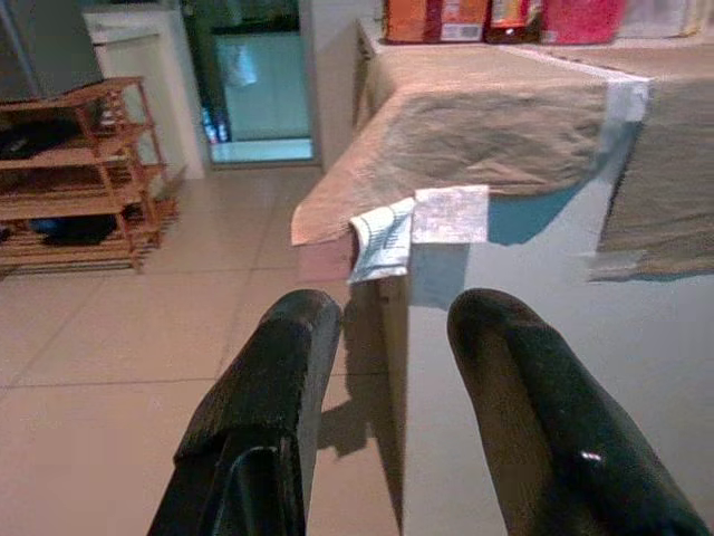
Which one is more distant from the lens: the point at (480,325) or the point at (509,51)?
point at (509,51)
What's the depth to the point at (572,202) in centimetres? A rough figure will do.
43
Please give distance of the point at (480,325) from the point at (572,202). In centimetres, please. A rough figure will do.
39
